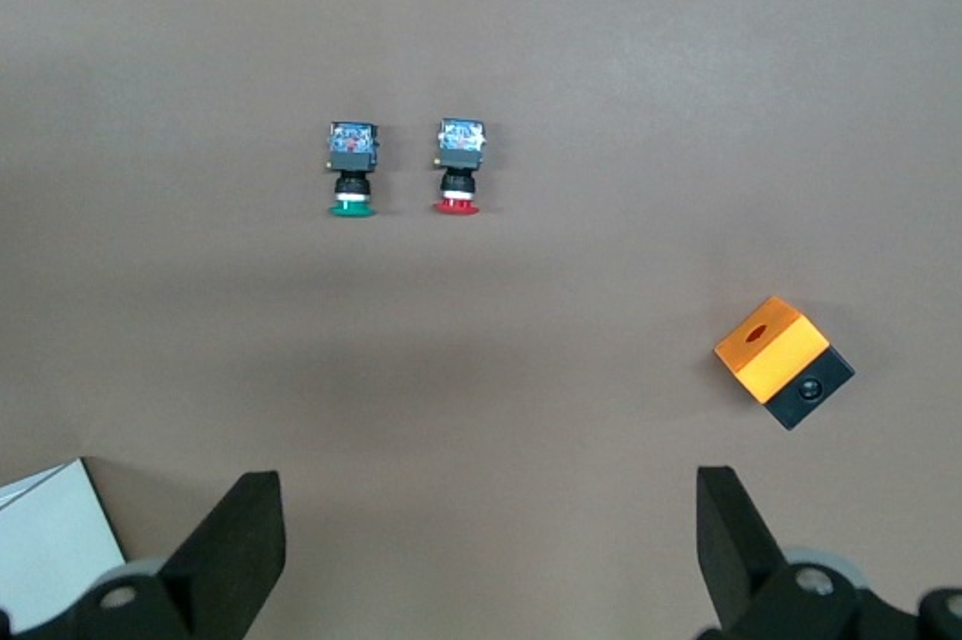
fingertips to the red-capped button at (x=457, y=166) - 0.442 m
